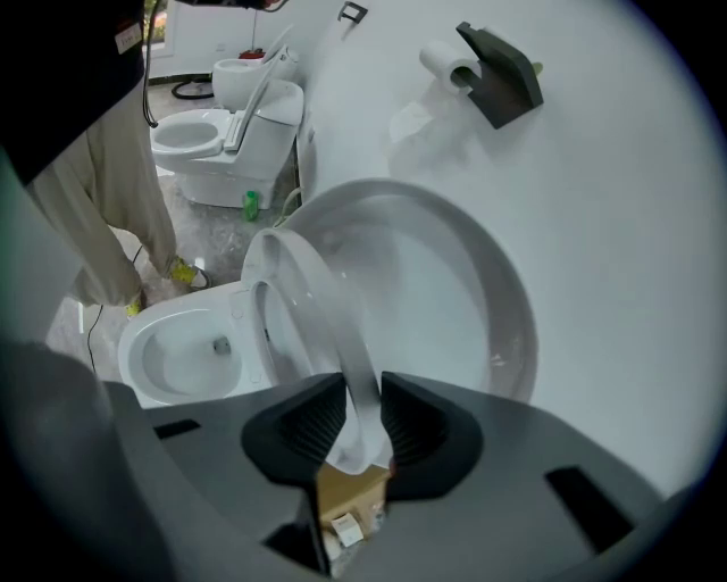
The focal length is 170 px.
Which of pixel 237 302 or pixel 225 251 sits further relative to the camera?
pixel 225 251

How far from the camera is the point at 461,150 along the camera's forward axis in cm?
23.4

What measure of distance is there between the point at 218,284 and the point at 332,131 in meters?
0.922

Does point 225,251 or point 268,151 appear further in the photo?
point 225,251

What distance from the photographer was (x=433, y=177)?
0.297 metres

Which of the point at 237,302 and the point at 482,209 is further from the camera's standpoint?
the point at 237,302

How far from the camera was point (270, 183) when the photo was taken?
77.7cm

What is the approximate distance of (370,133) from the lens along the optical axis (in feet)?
1.368

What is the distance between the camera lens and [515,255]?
0.202 m

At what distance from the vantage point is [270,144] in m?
0.509

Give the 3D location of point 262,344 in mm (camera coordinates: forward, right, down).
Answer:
(400, -262, 148)

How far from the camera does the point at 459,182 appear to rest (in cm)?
25.4

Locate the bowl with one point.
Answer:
(187,340)

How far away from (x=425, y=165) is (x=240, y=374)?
697 millimetres

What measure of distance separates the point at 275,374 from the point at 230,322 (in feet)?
0.651

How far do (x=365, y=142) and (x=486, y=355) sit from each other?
622 mm

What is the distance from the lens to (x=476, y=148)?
0.212 metres

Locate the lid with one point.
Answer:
(454, 284)

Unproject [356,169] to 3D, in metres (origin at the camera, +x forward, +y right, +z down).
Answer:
(0.502, -0.023, -0.395)
